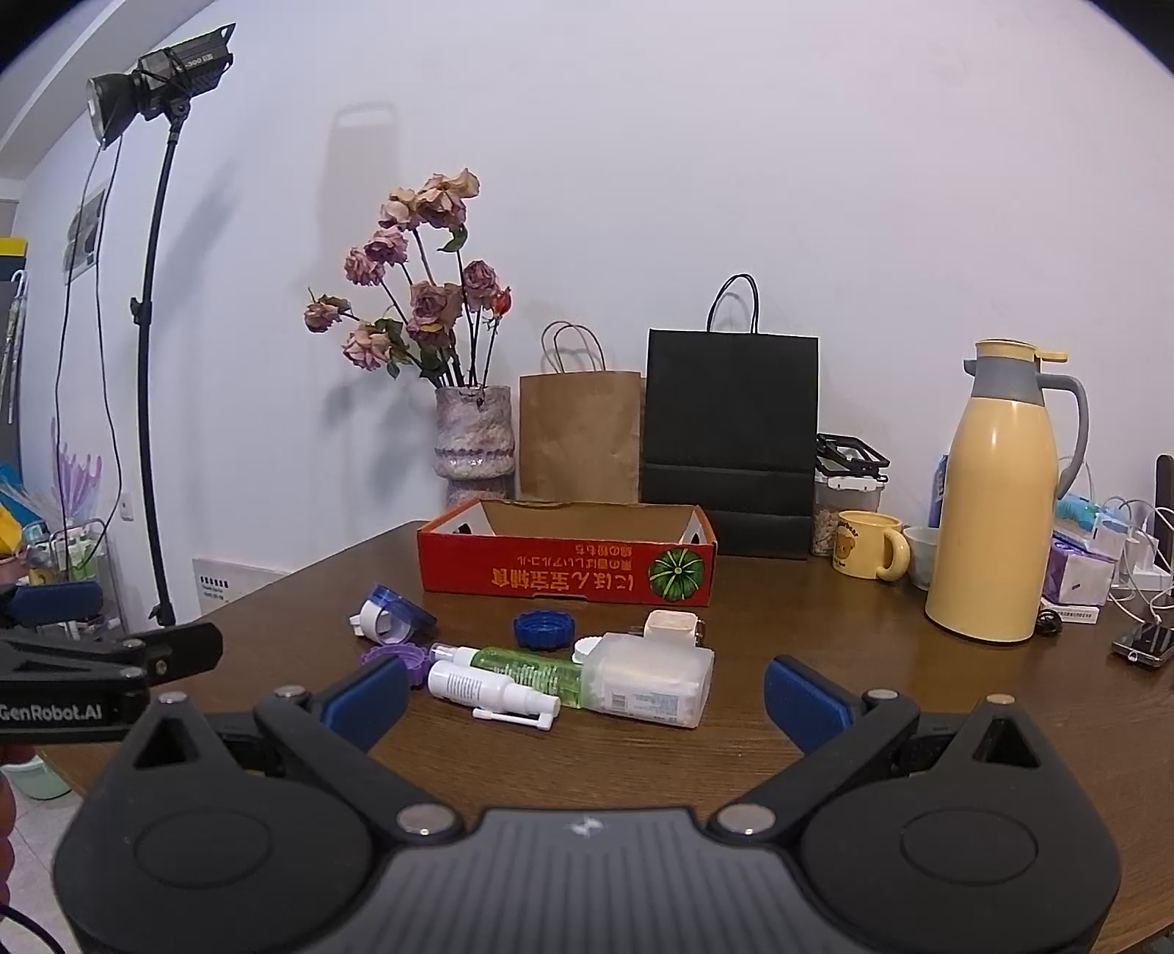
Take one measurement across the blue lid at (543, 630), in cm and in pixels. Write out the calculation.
True size ≈ 5.5 cm
Endpoints: (512, 630), (575, 630)
Apparent size = 575 - 512 = 63 px
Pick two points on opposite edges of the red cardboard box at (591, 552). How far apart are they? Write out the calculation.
True size ≈ 32.7 cm
Endpoints: (416, 547), (715, 557)
Apparent size = √((715 - 416)² + (557 - 547)²) = 299 px
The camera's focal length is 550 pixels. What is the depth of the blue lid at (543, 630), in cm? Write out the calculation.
Depth = focal length · true size / apparent size = 550 · 5.5 / 63 = 48.0 cm
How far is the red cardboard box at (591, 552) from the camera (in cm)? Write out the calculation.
Depth = focal length · true size / apparent size = 550 · 32.7 / 299 = 60.2 cm
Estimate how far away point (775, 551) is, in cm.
76.8
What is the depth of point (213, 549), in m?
1.175
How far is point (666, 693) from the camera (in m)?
0.344
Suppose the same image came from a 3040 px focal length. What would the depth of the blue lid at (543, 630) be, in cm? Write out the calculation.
Depth = focal length · true size / apparent size = 3040 · 5.5 / 63 = 265.4 cm
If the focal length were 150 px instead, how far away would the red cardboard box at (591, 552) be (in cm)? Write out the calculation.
Depth = focal length · true size / apparent size = 150 · 32.7 / 299 = 16.4 cm
